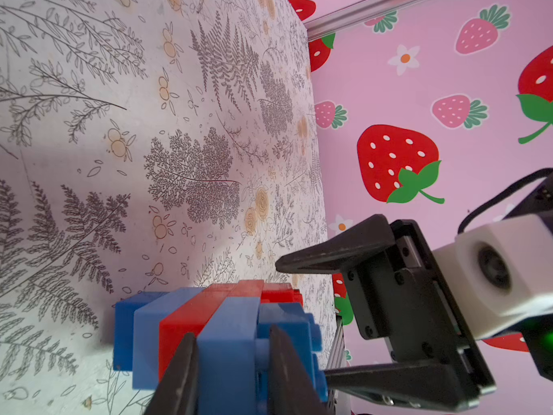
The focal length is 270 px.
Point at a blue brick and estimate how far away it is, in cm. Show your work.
Pixel: (227, 336)
Opposite edges: (199, 357), (255, 359)
Apparent span = √((255 - 199)² + (359 - 357)²) = 56 px
Physical span ≈ 1.6 cm
Distance from the camera = focal length · physical span / apparent span = 270 · 1.6 / 56 = 7.7 cm
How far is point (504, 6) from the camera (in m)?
0.541
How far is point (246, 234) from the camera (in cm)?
30.4
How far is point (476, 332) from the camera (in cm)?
15.3
